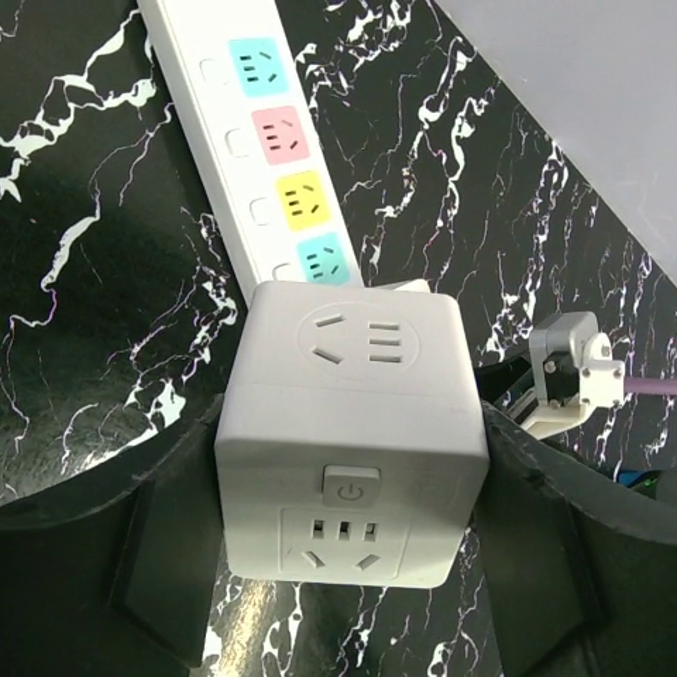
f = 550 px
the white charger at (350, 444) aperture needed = 5.7 cm
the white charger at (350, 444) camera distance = 11.4 cm
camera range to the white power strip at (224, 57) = 32.2 cm
